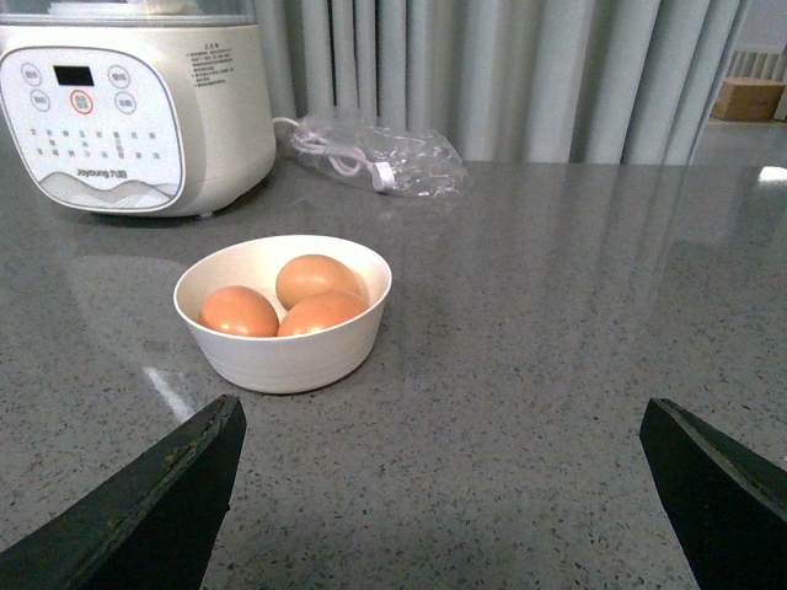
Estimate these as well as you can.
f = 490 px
Compared with the fingertips, the white bowl @ (284,355) sits off to the side by 60 mm left.
Along where the gripper points, the separation between its tips and the white bowl @ (284,355) is 112 mm.
